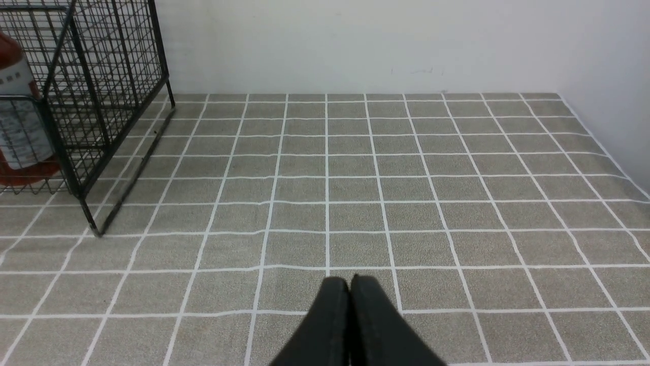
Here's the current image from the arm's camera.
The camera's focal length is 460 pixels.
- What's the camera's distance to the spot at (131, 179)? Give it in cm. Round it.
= 43
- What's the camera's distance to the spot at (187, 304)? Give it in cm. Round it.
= 32
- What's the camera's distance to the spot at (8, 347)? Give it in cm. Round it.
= 29
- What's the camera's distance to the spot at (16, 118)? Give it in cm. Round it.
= 33
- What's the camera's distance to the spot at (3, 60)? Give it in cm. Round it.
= 31
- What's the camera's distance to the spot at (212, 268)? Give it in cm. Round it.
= 34
